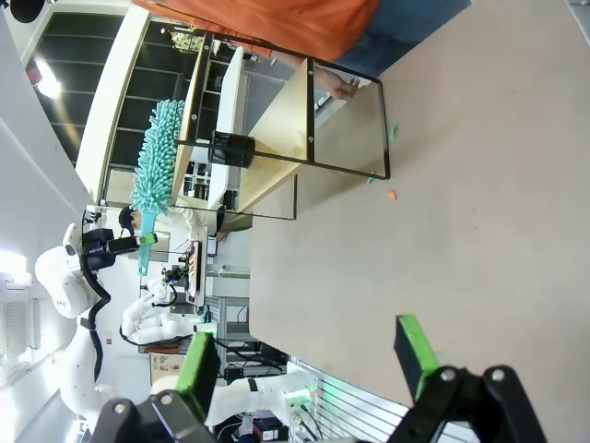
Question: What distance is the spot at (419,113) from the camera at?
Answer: 48.9 cm

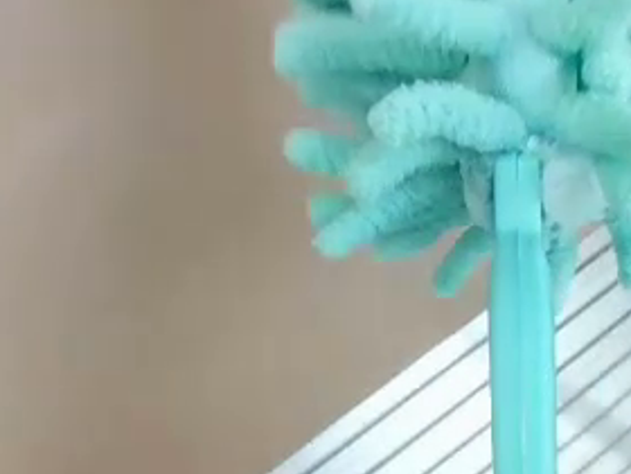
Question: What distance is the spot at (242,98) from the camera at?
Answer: 40.4 cm

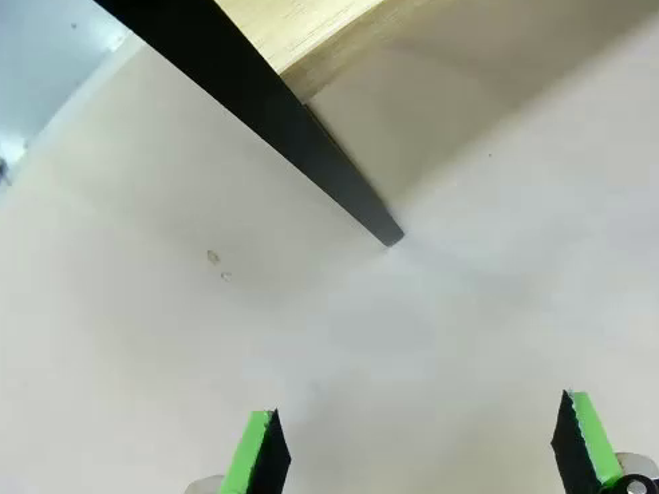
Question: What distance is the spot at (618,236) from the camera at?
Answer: 21.3 cm

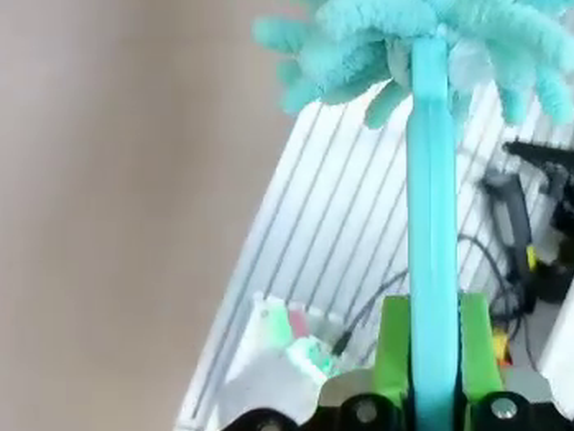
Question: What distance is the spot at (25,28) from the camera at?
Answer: 42.8 cm

